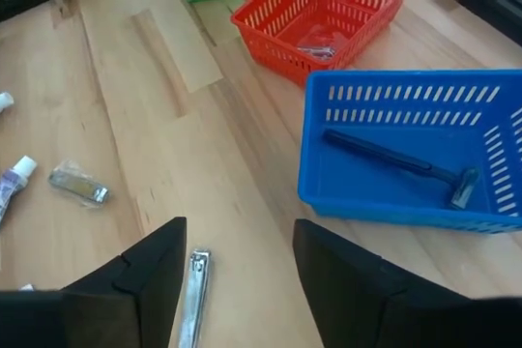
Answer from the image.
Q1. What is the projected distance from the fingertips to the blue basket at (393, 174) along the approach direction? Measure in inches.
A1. Close to 5.6 in.

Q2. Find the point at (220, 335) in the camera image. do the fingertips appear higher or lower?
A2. The fingertips are higher in the camera image.

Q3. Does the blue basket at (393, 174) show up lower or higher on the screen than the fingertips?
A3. The blue basket at (393, 174) is higher in the picture.

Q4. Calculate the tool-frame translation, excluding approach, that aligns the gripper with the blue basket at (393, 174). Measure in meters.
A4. You'd move 0.133 m right and 0.033 m down.

